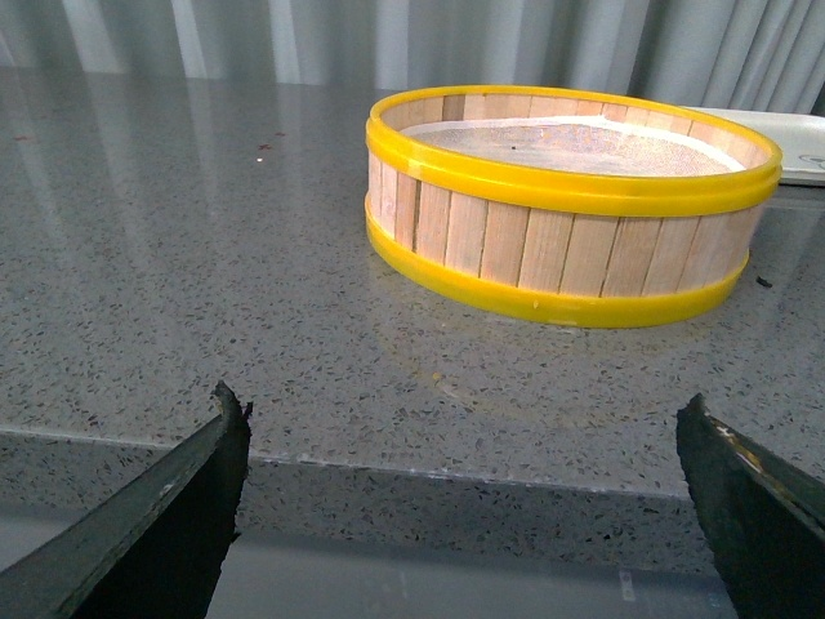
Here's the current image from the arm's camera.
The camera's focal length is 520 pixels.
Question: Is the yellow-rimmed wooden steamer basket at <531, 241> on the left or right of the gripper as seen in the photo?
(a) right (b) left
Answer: a

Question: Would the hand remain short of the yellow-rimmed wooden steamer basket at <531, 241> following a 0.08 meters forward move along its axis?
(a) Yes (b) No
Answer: a

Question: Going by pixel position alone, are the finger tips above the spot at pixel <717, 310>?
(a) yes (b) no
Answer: b

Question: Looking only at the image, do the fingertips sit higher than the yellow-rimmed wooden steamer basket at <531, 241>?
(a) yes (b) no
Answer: b

